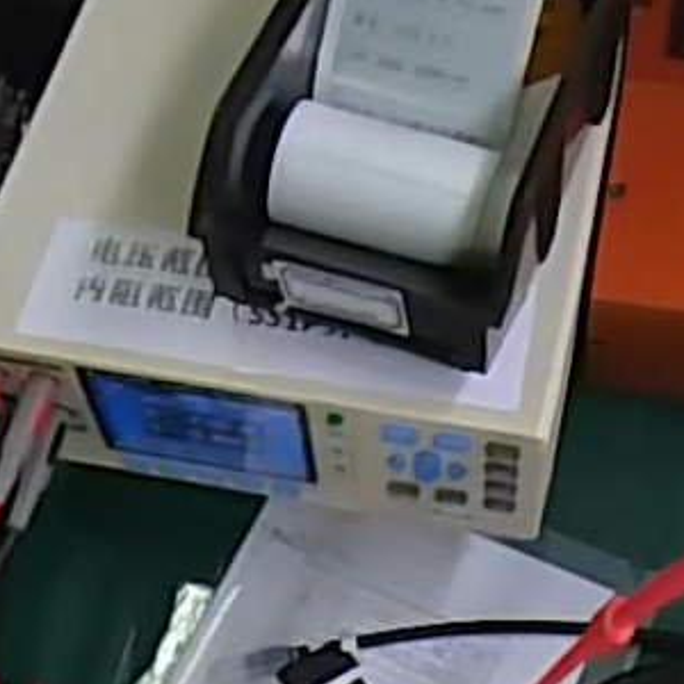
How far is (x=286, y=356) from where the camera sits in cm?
49.4

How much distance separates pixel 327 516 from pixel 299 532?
0.043ft

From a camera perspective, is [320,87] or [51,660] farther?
[51,660]

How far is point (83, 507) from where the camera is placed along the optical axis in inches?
23.55

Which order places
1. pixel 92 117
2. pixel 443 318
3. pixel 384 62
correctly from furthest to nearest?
pixel 92 117 → pixel 384 62 → pixel 443 318

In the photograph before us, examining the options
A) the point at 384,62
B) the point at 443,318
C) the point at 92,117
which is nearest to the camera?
the point at 443,318

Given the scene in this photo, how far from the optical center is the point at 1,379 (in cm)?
51.6

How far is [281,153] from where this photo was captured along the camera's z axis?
0.476 m

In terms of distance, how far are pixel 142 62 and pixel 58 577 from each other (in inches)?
8.33

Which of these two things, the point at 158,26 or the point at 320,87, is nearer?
the point at 320,87

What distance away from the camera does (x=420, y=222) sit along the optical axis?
1.549 feet

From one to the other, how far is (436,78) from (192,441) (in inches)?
6.22

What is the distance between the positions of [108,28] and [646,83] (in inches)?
8.45

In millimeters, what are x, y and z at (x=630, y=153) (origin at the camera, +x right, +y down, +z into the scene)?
(114, -74, 561)

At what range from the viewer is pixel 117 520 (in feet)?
1.960

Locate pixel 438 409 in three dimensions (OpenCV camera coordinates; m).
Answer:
(0.032, 0.023, 0.477)

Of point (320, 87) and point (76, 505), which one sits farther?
point (76, 505)

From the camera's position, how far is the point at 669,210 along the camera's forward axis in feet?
1.803

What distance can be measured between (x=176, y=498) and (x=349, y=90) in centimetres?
19.0

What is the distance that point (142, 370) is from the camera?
0.502 meters

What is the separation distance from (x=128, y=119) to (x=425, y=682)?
246 mm

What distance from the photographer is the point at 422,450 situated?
0.488 meters

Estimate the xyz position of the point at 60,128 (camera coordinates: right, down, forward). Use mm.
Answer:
(-106, -80, 559)
